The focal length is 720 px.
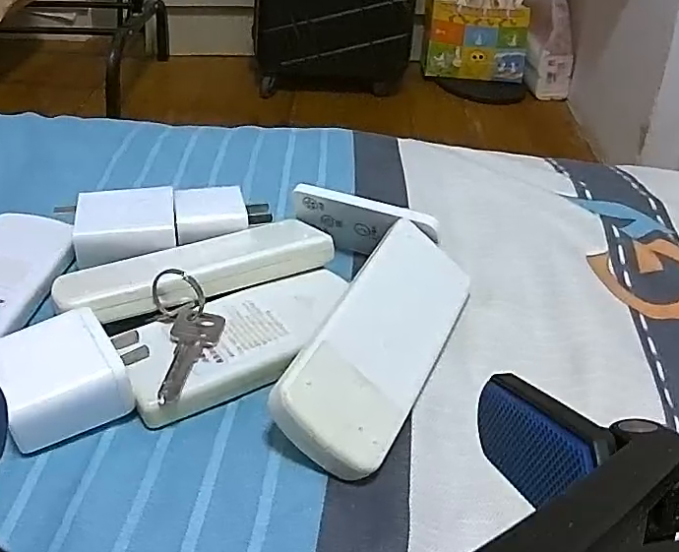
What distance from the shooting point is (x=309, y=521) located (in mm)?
274

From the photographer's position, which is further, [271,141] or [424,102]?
[424,102]

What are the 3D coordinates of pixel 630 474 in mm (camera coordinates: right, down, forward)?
(35, 24, 80)

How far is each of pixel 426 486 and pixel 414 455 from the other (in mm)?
17

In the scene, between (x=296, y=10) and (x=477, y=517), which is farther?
(x=296, y=10)

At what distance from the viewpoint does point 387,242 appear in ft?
1.200

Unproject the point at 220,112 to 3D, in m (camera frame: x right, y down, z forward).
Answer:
(-0.253, -0.352, 1.547)

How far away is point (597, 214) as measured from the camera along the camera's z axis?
0.464 meters

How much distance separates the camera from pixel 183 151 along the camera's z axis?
1.694 ft

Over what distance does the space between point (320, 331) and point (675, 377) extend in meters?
0.189

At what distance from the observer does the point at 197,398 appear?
0.312 meters

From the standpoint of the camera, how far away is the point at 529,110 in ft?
5.678

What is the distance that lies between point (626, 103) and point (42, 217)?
130.2 centimetres

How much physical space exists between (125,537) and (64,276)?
0.515 ft

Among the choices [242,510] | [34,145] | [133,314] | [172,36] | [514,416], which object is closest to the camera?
[514,416]

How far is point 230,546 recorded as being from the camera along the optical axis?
10.28 inches

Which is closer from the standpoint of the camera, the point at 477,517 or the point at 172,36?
the point at 477,517

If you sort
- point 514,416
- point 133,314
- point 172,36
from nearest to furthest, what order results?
point 514,416
point 133,314
point 172,36

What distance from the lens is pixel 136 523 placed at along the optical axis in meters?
0.266

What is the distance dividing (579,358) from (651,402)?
0.045 meters

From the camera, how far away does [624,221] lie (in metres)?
0.457

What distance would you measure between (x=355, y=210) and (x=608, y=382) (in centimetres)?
16.0

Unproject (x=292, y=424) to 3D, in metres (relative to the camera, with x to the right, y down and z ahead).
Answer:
(-0.017, 0.058, 0.283)
